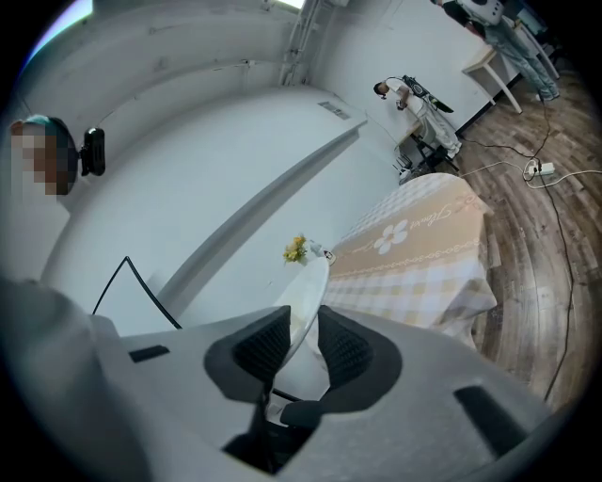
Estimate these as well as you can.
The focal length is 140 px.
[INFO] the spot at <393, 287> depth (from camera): 354 mm
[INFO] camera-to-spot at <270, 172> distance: 1110 mm
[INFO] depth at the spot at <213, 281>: 887 mm
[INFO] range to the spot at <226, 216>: 897 mm
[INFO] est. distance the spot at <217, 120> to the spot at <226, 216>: 1240 mm
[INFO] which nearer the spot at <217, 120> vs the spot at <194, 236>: The spot at <194, 236>
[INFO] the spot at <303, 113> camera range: 1583 mm
